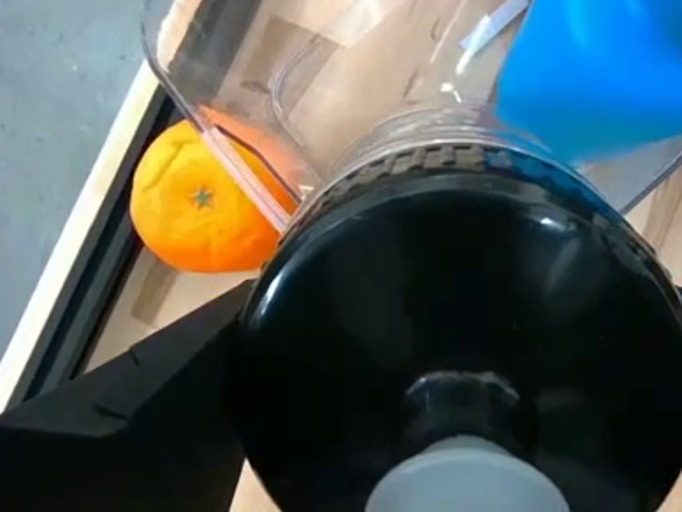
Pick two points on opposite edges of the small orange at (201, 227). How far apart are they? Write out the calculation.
True size: about 6.2 cm
Endpoints: (144, 154), (235, 270)
Size in pixels = sqrt((235 - 144)^2 + (270 - 154)^2) = 147 px
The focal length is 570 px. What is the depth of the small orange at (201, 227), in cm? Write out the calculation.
Depth = focal length * true size / size in pixels = 570 * 6.2 / 147 = 24.0 cm
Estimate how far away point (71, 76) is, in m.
1.172
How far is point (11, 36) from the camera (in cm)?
118.3
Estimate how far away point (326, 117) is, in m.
0.290
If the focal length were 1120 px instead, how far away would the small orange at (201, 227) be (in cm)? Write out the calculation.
Depth = focal length * true size / size in pixels = 1120 * 6.2 / 147 = 47.2 cm
